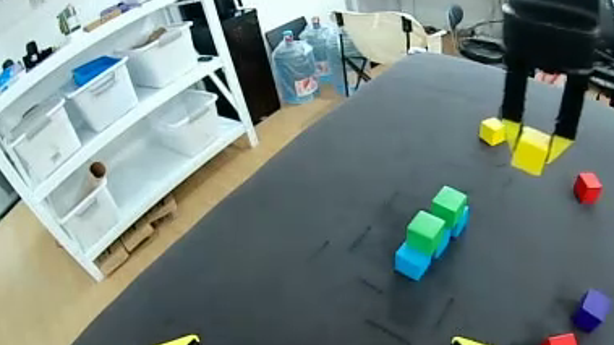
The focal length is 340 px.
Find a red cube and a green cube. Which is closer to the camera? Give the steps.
Red cube: pixel (587, 187), depth ≈ 36.5 cm
Green cube: pixel (425, 230), depth ≈ 33.0 cm
Compare the depths: 33.0 < 36.5
Answer: green cube
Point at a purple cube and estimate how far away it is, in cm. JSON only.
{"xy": [593, 308], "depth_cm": 25.8}
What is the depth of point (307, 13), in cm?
222.4
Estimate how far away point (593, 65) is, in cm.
14.5
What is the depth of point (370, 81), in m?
0.69
